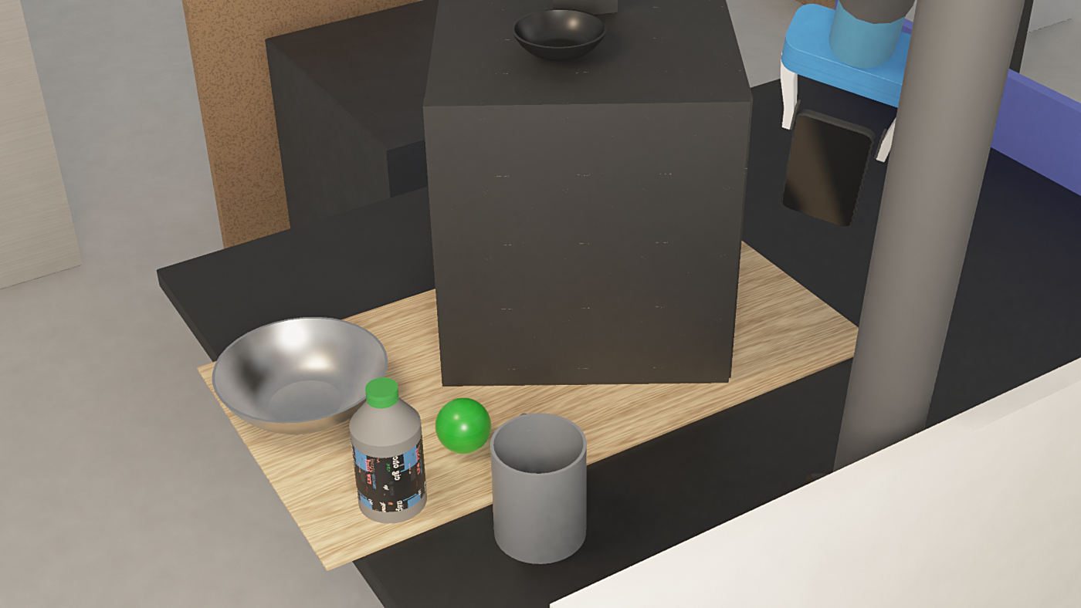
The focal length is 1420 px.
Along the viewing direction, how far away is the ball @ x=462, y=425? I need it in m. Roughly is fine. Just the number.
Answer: 1.4
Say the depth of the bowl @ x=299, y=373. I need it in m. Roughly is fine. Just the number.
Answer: 1.5
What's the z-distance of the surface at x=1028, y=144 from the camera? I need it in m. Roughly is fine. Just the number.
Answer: 1.9
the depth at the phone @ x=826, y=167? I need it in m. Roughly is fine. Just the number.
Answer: 1.4
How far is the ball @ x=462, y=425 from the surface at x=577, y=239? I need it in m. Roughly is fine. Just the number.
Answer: 0.2
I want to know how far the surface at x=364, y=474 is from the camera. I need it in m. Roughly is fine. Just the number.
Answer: 1.3
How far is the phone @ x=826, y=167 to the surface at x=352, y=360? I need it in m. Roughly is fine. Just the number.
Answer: 0.5
